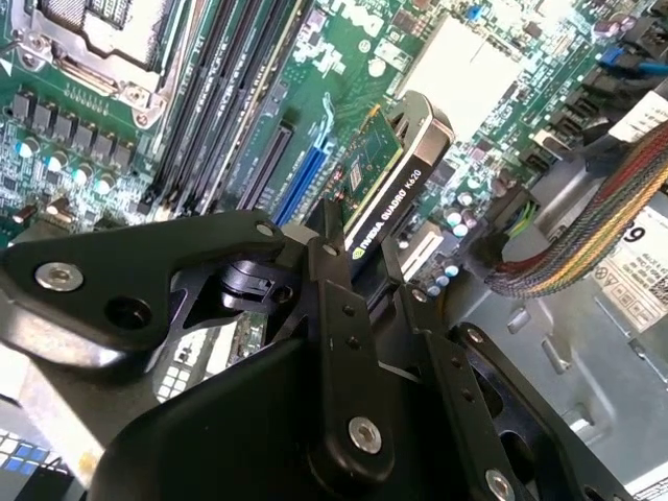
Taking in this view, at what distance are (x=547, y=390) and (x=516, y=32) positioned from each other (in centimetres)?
16.4

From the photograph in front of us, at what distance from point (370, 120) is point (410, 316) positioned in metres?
0.08

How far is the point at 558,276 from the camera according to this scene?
166 millimetres

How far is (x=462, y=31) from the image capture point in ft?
0.61

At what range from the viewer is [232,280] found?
10.3 centimetres

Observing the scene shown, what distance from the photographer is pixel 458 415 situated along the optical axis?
76 millimetres

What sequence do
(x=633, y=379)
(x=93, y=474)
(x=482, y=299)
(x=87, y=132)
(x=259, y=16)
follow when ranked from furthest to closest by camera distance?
1. (x=482, y=299)
2. (x=87, y=132)
3. (x=259, y=16)
4. (x=633, y=379)
5. (x=93, y=474)

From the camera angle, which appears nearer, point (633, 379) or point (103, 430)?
point (103, 430)

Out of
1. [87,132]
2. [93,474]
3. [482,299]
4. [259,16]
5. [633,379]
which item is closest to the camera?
[93,474]

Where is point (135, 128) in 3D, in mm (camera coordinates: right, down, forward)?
(-105, -64, 217)

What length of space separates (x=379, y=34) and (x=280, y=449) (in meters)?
0.19

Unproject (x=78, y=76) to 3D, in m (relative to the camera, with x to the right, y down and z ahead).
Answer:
(-0.125, -0.085, 0.201)

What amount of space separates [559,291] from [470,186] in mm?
75

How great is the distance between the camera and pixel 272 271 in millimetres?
107

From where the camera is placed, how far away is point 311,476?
61 mm

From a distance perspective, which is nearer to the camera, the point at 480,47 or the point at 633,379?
the point at 633,379

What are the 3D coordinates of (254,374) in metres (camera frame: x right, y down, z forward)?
(-0.014, 0.022, 0.073)

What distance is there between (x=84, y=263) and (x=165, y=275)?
0.01 metres

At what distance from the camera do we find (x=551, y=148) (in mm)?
210

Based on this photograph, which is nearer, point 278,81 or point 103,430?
point 103,430

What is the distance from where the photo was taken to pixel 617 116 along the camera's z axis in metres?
0.19

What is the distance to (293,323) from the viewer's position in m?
0.10
